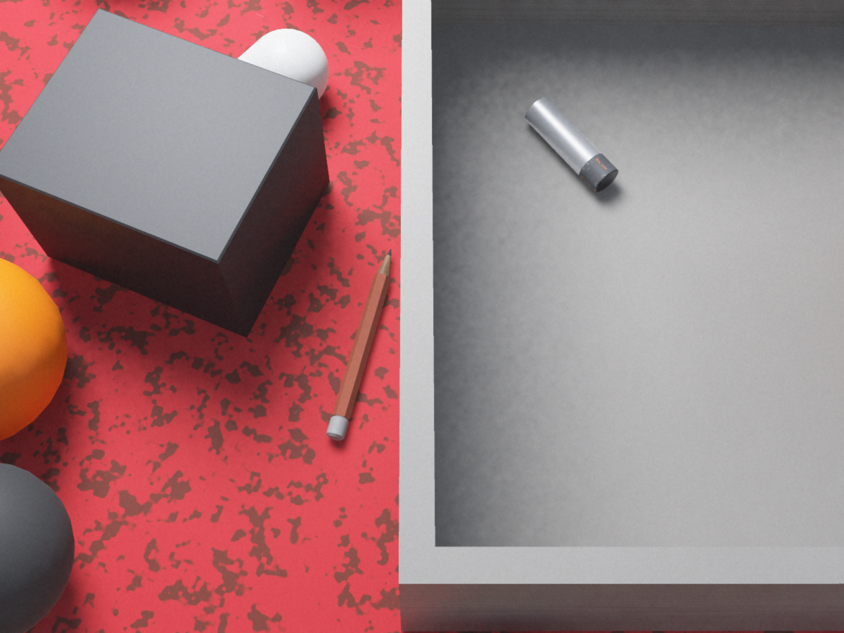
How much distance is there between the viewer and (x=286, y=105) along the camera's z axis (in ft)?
1.319

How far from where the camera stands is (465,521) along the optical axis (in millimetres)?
410

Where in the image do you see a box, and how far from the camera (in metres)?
(169, 169), 0.390 metres

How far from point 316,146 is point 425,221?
12.0cm

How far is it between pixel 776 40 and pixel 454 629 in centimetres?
32.5

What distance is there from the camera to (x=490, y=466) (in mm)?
419

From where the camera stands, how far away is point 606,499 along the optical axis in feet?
1.359

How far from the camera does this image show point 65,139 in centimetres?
39.5

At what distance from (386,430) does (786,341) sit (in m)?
0.177

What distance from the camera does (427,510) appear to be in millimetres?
294

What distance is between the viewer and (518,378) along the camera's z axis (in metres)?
0.434

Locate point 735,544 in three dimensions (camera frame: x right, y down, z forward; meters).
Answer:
(0.125, 0.091, 0.408)

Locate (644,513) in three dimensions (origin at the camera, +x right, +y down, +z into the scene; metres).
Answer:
(0.090, 0.079, 0.412)

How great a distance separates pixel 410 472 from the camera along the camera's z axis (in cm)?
29.8

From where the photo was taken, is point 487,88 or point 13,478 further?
point 487,88

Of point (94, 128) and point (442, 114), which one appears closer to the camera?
point (94, 128)

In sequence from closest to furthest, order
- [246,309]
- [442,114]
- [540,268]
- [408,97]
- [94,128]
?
[408,97] < [94,128] < [246,309] < [540,268] < [442,114]

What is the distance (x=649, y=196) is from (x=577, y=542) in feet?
0.538
